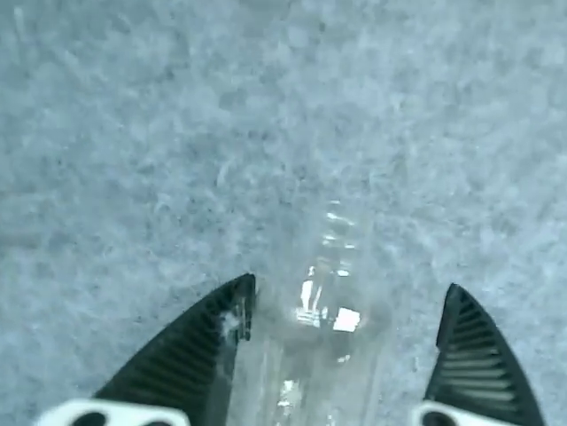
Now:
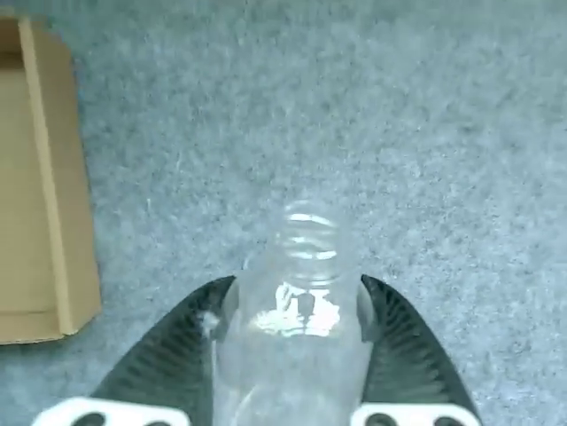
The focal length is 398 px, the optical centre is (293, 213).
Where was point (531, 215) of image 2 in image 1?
out of view
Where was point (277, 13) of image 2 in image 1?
out of view
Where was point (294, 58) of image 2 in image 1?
out of view
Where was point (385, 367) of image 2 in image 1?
on the gripper
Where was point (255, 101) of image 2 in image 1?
out of view
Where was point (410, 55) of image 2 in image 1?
out of view
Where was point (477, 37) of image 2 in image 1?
out of view
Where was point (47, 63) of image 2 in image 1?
out of view
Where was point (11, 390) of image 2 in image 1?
out of view
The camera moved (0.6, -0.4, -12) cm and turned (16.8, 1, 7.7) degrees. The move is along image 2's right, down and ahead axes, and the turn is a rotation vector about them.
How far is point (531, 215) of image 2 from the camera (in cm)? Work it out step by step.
In image 1: out of view, so can't triangulate
Depth ≈ 24.0 cm
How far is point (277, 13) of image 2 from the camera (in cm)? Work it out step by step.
In image 1: out of view, so can't triangulate
Depth ≈ 22.4 cm
